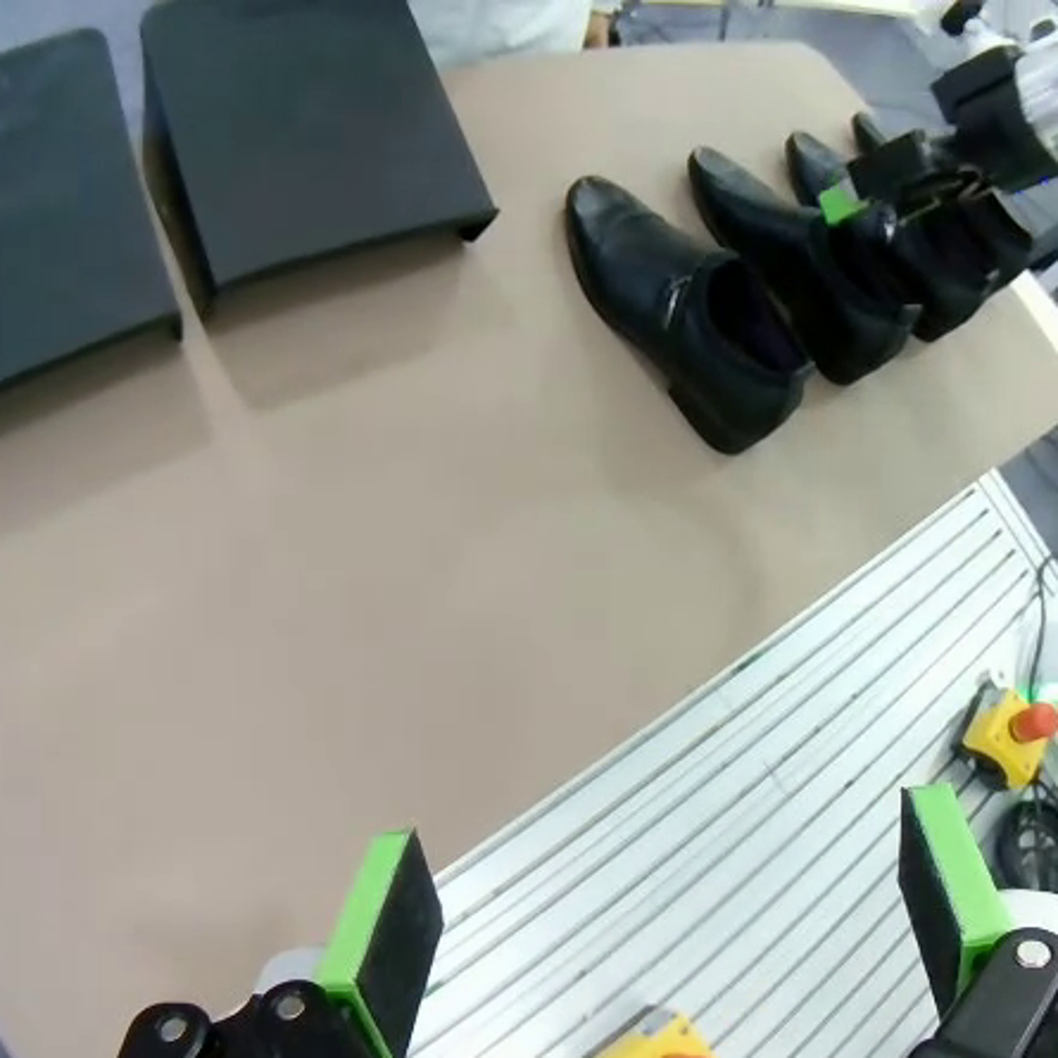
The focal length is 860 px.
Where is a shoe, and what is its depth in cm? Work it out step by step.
Location: (688, 303)
Endpoints: (633, 341), (734, 257)
Size in pixels = √((734 − 633)² + (341 − 257)²) = 131 px
Physical size ≈ 9.9 cm
Distance = focal length × physical size / size in pixels = 860 × 9.9 / 131 = 65.0 cm
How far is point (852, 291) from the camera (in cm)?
69.5
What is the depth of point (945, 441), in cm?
79.9
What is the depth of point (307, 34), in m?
0.507
